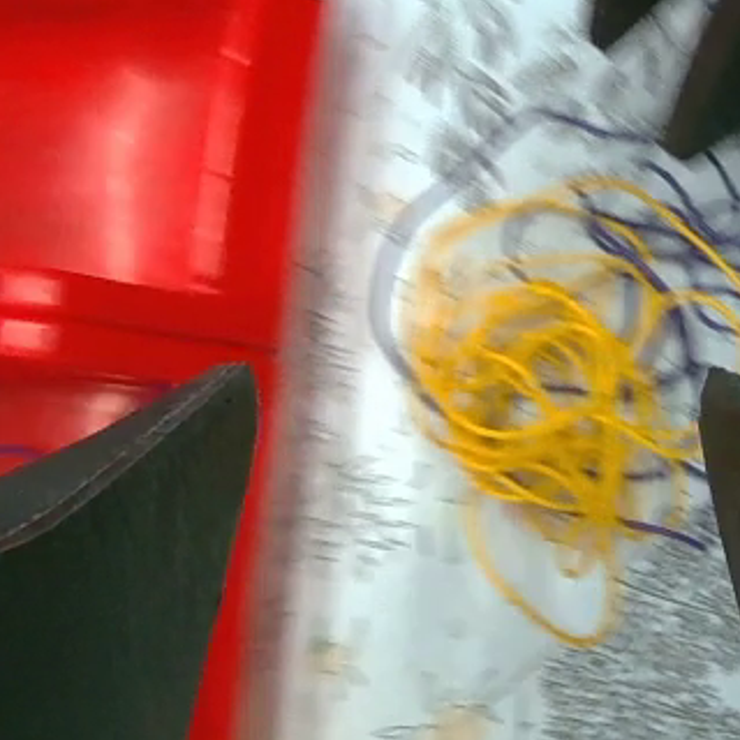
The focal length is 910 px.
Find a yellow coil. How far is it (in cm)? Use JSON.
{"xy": [482, 341], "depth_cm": 26.8}
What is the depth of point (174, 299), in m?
0.221
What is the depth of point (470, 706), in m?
0.255
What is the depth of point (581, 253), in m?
0.275
